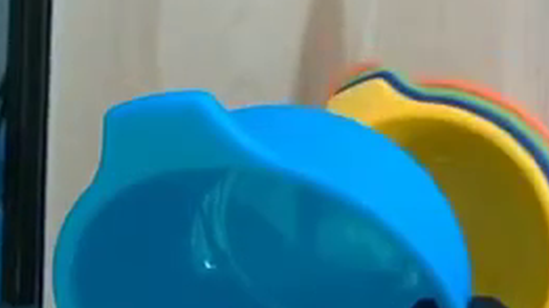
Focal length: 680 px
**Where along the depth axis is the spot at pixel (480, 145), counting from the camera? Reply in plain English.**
The spot at pixel (480, 145) sits 0.180 m from the camera.

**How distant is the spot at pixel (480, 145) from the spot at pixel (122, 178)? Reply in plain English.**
From the spot at pixel (122, 178) to the spot at pixel (480, 145) it is 0.110 m.

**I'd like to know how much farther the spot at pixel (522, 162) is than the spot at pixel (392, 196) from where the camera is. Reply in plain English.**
How much farther the spot at pixel (522, 162) is than the spot at pixel (392, 196) from the camera: 0.078 m.

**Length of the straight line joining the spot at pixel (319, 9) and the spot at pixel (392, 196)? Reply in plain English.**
A string stretched from the spot at pixel (319, 9) to the spot at pixel (392, 196) would measure 0.157 m.

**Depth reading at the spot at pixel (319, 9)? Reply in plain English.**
The scene depth at the spot at pixel (319, 9) is 0.245 m.

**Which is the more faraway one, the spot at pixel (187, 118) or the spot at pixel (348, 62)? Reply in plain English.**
Measured from the camera, the farther of the spot at pixel (187, 118) and the spot at pixel (348, 62) is the spot at pixel (348, 62).

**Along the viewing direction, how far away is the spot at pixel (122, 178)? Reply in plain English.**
The distance from the camera to the spot at pixel (122, 178) is 0.103 m.

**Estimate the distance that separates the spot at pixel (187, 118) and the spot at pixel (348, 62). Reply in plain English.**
distance from the spot at pixel (187, 118) to the spot at pixel (348, 62) is roughly 0.151 m

